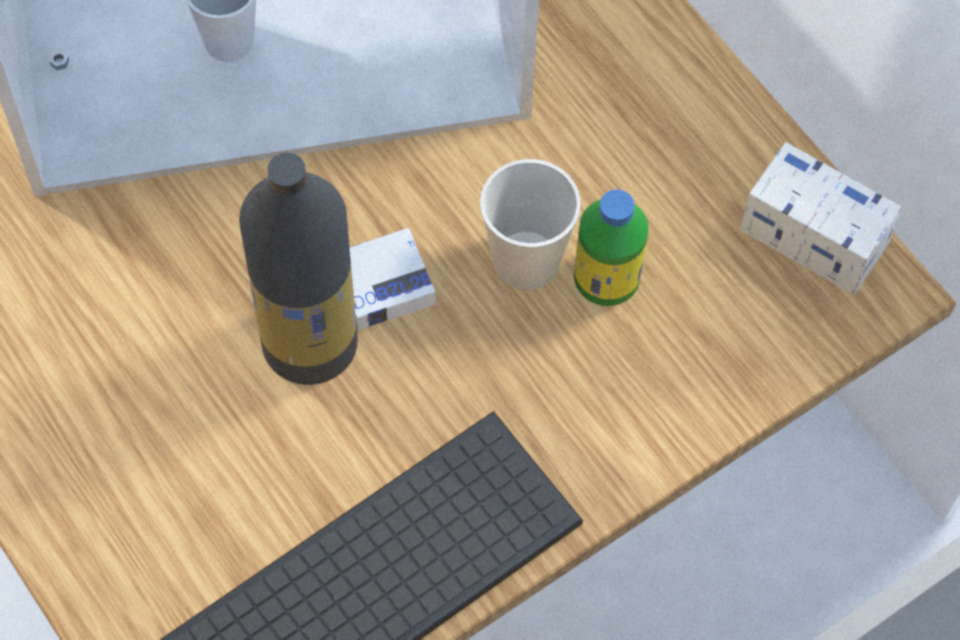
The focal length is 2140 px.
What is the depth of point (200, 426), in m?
1.91
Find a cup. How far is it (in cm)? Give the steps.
Location: (529, 217)
Endpoints: (520, 160), (548, 282)
Span in pixels = √((548 − 520)² + (282 − 160)²) = 125 px
True span ≈ 11.9 cm
Distance from the camera = focal length × true span ÷ span in pixels = 2140 × 11.9 ÷ 125 = 203.7 cm
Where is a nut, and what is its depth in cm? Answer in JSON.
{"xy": [59, 56], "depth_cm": 206.5}
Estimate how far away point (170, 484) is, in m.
1.89
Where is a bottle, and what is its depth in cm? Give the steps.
Location: (300, 272)
Endpoints: (249, 277), (350, 260)
Span in pixels = √((350 − 249)² + (277 − 260)²) = 102 px
True span ≈ 8.5 cm
Distance from the camera = focal length × true span ÷ span in pixels = 2140 × 8.5 ÷ 102 = 178.3 cm
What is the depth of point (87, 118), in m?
2.04
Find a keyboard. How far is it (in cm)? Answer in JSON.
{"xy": [403, 550], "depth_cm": 184.5}
